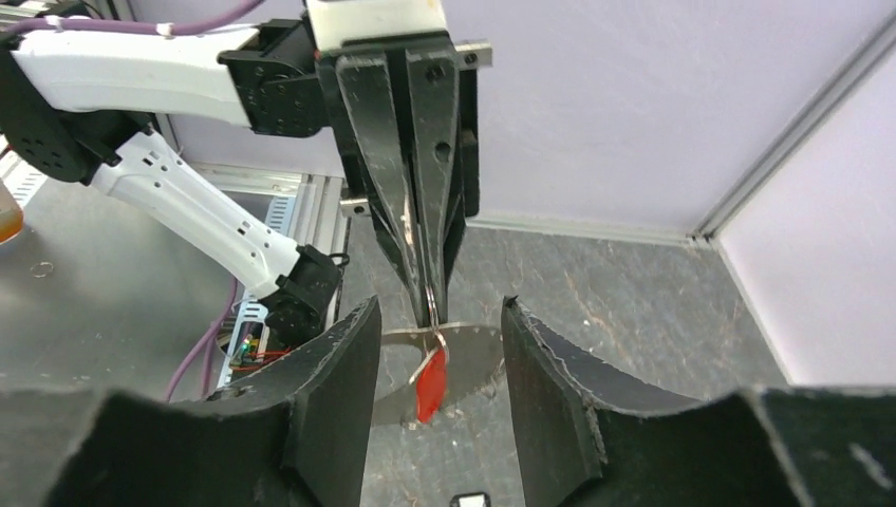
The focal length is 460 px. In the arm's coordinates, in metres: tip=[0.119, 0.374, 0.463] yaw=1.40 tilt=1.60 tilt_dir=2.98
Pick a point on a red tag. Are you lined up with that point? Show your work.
Red tag: at (430, 382)
Where the gripper would land if it went straight down: (415, 385)
Error right in the picture ≈ 0.007 m
Error up in the picture ≈ 0.001 m
Picture right, in the arm's axes = (cos(yaw), sin(yaw)) = (cos(1.40), sin(1.40)) = (0.170, 0.985)
Picture up, in the arm's axes = (-sin(yaw), cos(yaw)) = (-0.985, 0.170)
Move = error right × picture right + error up × picture up = 0.007 × (0.170, 0.985) + 0.001 × (-0.985, 0.170) = (0.000, 0.007) m
Goal = tip + move = (0.119, 0.374) + (0.000, 0.007) = (0.119, 0.381) m
Distance to move = √(0.000² + 0.007²) = 0.007 m
Lined up (within 0.02 m)? 0.007 < 0.02, so yes
